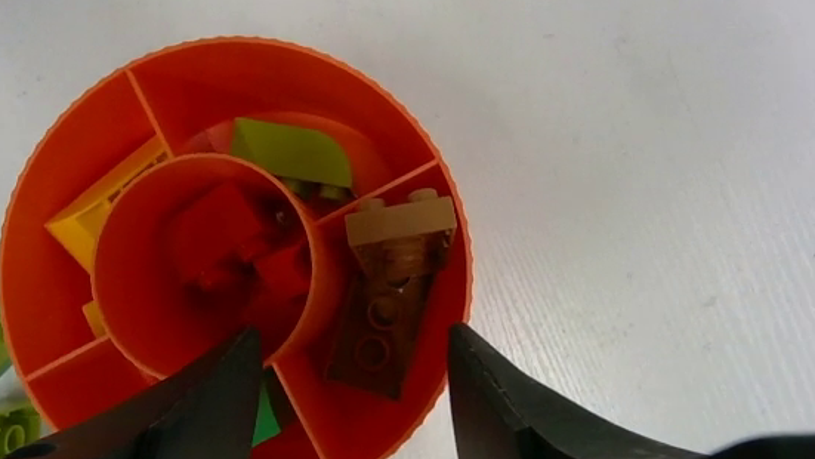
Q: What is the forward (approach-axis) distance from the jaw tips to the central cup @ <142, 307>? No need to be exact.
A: approx. 20 mm
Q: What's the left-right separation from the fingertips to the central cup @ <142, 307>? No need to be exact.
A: 63 mm left
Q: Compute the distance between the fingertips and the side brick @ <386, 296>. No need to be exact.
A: approx. 53 mm
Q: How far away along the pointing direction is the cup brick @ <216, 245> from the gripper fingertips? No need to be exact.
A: approx. 41 mm
